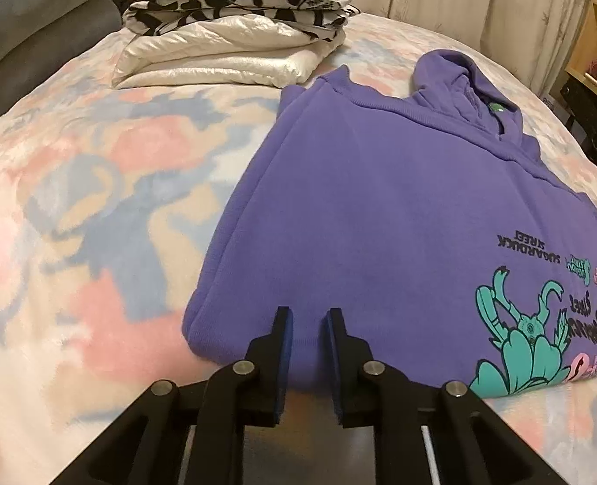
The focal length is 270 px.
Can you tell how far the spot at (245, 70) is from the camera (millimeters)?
The camera is 283 millimeters from the spot at (245, 70).
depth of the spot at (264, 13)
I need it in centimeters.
Roughly 24.4 centimeters from the viewpoint.
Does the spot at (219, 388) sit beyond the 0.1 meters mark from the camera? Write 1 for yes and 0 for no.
0
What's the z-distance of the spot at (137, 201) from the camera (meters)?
It's roughly 0.169 meters from the lens.
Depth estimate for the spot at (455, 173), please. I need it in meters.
The camera is 0.184 meters from the spot at (455, 173).
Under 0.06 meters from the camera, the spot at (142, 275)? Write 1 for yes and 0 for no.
0
